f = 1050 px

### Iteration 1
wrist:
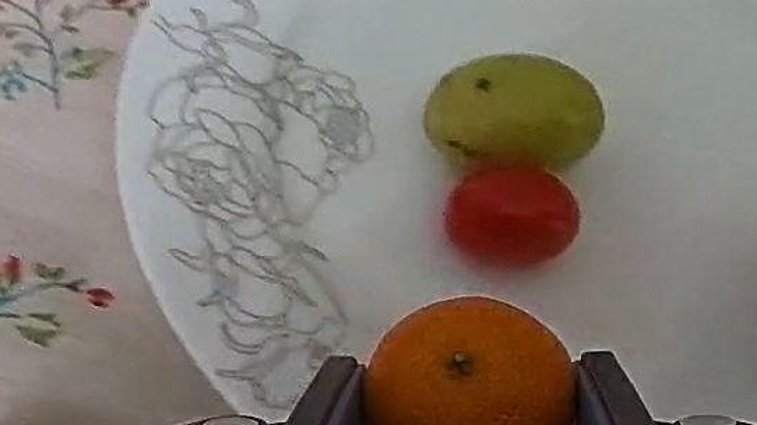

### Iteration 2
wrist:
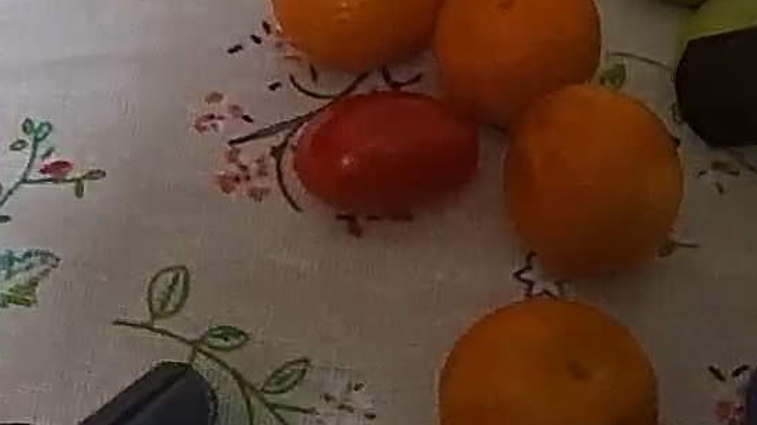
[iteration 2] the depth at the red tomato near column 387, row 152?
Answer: The red tomato near column 387, row 152 sits 17.3 cm from the camera.
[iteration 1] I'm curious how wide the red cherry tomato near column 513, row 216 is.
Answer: The red cherry tomato near column 513, row 216 is approximately 2.8 cm in width.
